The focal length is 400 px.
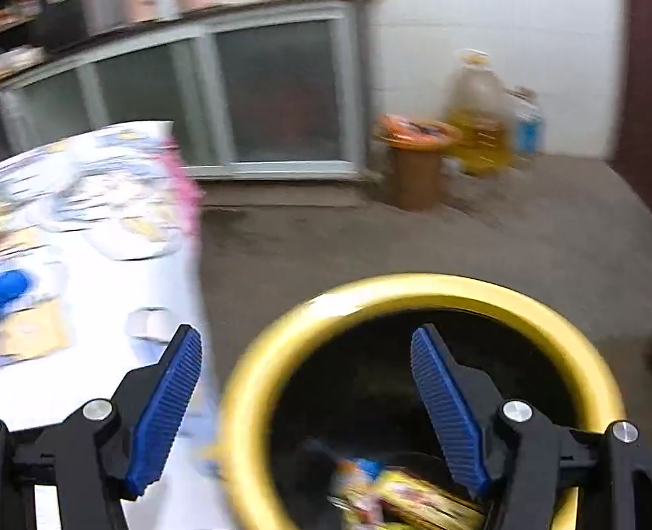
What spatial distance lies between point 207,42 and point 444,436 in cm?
136.3

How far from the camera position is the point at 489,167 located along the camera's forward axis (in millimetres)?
1526

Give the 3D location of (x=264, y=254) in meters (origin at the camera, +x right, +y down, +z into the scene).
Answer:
(-0.193, -0.033, 1.256)

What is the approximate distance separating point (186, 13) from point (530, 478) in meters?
1.734

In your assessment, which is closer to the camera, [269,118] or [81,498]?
[81,498]

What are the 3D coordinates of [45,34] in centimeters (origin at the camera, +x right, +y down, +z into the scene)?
(-139.1, -111.0, 137.6)

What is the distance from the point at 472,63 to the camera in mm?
1388

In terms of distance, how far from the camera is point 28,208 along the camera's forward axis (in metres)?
0.434

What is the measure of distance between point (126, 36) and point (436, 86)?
1.303m

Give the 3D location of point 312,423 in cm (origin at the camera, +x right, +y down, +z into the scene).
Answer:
(-1.1, 14.1, 33.5)

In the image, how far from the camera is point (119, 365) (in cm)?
23.4

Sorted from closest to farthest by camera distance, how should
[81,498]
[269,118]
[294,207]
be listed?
[81,498], [269,118], [294,207]

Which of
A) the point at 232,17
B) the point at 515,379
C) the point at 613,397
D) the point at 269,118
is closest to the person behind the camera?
the point at 613,397

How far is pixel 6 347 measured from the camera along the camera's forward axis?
23.1 centimetres

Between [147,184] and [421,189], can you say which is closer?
[147,184]

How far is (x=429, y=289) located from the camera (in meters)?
0.340

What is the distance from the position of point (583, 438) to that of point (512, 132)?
1.721 metres

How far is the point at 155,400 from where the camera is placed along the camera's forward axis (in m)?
0.082

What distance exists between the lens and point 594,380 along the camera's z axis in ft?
0.774

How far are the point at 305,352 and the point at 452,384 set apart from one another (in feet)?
0.759

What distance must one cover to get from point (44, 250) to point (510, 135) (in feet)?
5.442

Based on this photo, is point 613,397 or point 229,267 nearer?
point 613,397

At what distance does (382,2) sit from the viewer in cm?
142.2
